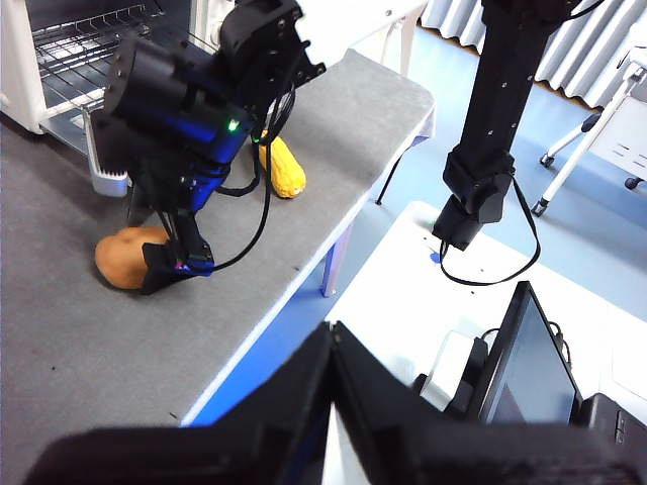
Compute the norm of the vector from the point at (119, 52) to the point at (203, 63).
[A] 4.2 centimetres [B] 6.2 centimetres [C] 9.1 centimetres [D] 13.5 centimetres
[B] 6.2 centimetres
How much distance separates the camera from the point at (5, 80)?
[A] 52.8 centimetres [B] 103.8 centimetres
[A] 52.8 centimetres
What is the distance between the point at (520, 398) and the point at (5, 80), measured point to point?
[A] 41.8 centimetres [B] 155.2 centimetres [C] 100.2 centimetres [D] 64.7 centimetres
[D] 64.7 centimetres
